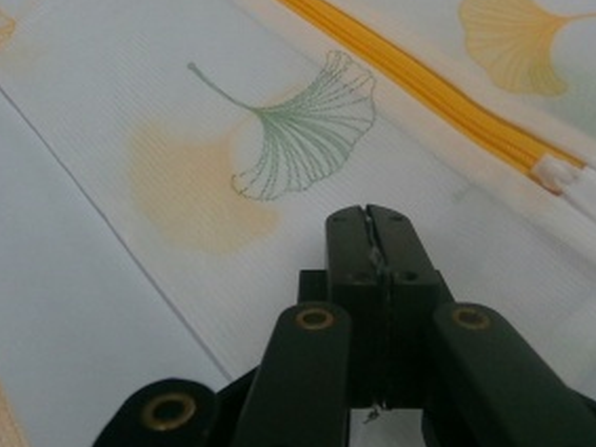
Depth of the surface at (x=104, y=317) from the viewer? Tell me briefly. -> The surface at (x=104, y=317) sits about 4.6 in away.
What depth would a depth sensor at the camera report for the surface at (x=213, y=321)? Tell me briefly. -> Maybe 4.3 in.
Does the surface at (x=140, y=178) or the surface at (x=525, y=327) sit farther from the camera? Tell me briefly. -> The surface at (x=140, y=178), I'd say.
